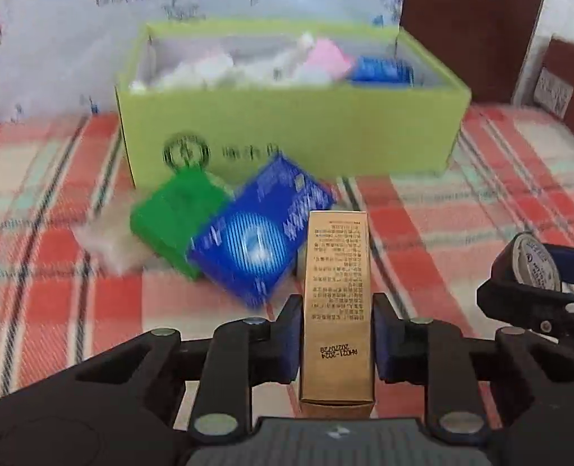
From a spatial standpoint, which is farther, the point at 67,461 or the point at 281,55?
the point at 281,55

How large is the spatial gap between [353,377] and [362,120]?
0.750 ft

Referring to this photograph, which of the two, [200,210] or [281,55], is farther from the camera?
[281,55]

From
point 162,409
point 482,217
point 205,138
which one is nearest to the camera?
point 162,409

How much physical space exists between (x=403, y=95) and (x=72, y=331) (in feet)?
0.94

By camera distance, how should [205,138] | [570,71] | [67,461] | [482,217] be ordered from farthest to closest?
[570,71] > [482,217] > [205,138] > [67,461]

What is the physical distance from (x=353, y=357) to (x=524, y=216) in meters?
0.29

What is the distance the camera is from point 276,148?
316 mm

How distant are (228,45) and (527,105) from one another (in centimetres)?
46.1

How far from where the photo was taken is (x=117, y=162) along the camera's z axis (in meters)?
0.34

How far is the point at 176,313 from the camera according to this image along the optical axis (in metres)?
0.25

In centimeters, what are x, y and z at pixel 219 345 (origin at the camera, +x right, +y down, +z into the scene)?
(-1.6, 2.7, 9.7)

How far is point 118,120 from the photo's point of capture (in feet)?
1.31

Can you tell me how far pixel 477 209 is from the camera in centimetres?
33.9

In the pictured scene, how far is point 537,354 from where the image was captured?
81mm

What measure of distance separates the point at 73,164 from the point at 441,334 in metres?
0.34

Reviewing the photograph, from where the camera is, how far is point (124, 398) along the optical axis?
0.230 feet

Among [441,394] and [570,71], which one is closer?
[441,394]

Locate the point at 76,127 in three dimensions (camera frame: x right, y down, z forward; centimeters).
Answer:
(-22.1, -10.3, 38.5)

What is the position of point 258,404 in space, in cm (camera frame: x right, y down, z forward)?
(-1.7, 9.1, 20.9)

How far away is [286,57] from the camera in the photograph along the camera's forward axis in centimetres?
35.5

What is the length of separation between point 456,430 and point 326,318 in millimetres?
78

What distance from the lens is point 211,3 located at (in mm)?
365
